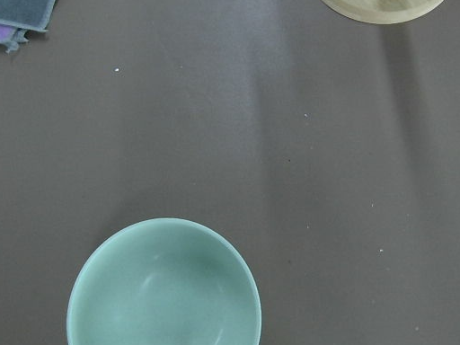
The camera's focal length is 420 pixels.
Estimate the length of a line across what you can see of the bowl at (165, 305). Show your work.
Physical span: about 13.2 cm
Opposite edges: (70, 298), (259, 298)
Span in the image = 259 - 70 = 189 px
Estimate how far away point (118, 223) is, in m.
0.360
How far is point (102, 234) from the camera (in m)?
0.358
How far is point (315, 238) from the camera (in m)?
0.346
